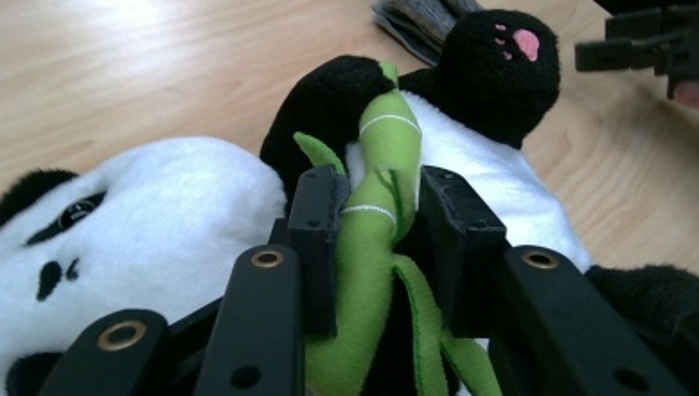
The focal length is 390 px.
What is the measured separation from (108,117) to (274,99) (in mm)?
102

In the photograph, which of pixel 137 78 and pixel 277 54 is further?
pixel 277 54

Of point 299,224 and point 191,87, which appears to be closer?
point 299,224

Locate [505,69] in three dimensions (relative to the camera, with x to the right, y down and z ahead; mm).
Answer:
(63, -52, 158)

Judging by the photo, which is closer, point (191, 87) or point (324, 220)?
point (324, 220)

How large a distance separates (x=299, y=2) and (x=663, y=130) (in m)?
0.334

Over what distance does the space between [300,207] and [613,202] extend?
0.289m

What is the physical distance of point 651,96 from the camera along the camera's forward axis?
0.365 metres

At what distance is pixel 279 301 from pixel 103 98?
9.39 inches

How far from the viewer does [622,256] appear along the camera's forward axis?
0.878 ft

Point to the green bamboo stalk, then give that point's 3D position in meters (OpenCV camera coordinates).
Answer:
[374, 238], at (0.006, 0.010, 0.096)

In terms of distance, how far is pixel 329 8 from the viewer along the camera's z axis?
0.325 meters

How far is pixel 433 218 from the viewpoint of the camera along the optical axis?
0.312 ft

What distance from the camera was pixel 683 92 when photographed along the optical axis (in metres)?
0.296

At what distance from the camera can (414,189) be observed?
0.377ft

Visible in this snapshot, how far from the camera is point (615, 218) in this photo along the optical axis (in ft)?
0.926

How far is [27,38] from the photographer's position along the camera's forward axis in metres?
0.245

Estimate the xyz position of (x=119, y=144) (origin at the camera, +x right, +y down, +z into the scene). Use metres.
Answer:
(-0.135, -0.031, 0.224)
